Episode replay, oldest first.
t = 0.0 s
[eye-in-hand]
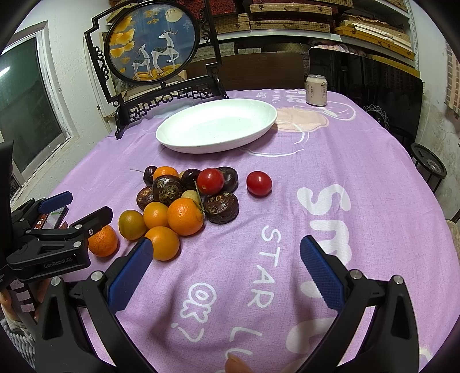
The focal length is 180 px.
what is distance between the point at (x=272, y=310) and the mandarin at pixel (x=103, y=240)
196 mm.
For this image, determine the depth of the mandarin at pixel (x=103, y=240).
165 mm.
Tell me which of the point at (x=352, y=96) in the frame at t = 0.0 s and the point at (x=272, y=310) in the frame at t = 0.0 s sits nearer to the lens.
The point at (x=272, y=310) in the frame at t = 0.0 s.
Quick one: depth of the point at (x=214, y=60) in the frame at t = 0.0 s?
1002 mm.
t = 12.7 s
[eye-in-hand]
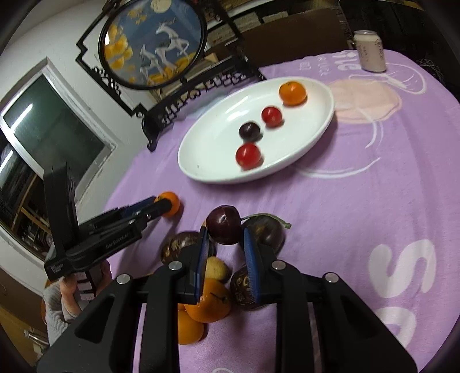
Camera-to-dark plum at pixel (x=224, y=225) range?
120 mm.
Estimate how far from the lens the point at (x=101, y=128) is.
1071 mm.
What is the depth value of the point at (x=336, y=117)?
199 mm.
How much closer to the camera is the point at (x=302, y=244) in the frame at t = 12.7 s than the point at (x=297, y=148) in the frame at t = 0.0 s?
143 mm.
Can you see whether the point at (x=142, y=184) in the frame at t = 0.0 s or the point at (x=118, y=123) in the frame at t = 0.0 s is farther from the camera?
The point at (x=118, y=123) in the frame at t = 0.0 s.
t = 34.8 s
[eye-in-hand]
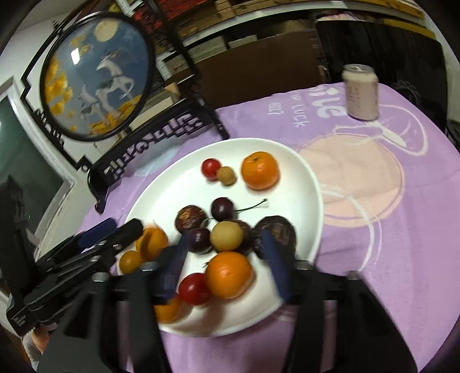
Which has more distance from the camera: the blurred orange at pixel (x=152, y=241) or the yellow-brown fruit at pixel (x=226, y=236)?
The blurred orange.
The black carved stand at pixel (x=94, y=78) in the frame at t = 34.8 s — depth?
237 mm.
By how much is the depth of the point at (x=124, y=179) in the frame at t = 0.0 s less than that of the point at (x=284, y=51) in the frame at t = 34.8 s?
381 mm.
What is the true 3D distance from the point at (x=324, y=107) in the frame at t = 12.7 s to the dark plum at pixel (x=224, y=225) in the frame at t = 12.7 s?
201 mm.
